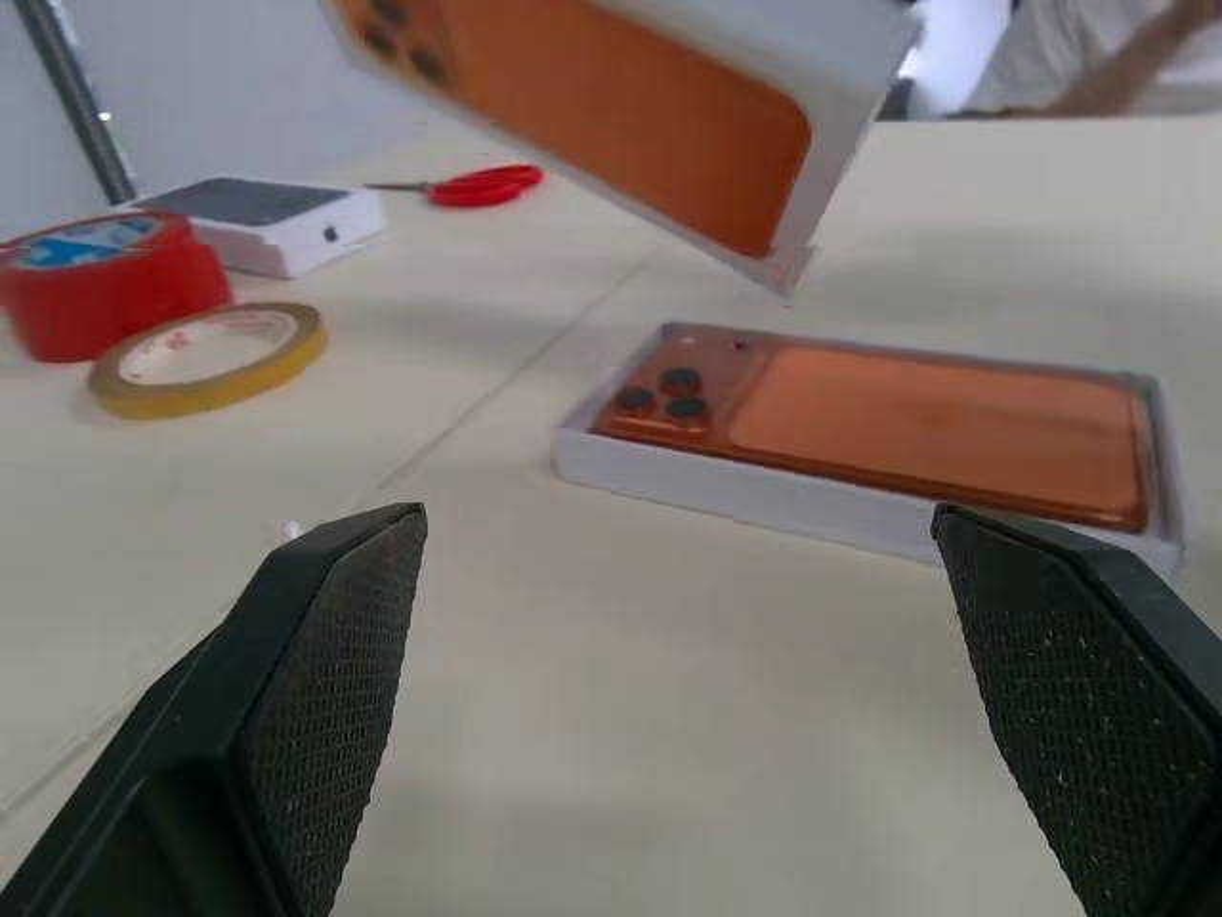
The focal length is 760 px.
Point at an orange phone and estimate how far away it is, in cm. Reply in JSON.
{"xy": [697, 392], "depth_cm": 25.3}
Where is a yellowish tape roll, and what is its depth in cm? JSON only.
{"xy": [210, 362], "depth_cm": 36.5}
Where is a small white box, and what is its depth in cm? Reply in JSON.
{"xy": [821, 507], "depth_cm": 21.5}
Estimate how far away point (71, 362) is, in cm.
38.9
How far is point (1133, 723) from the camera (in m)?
0.064
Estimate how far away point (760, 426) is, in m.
0.234
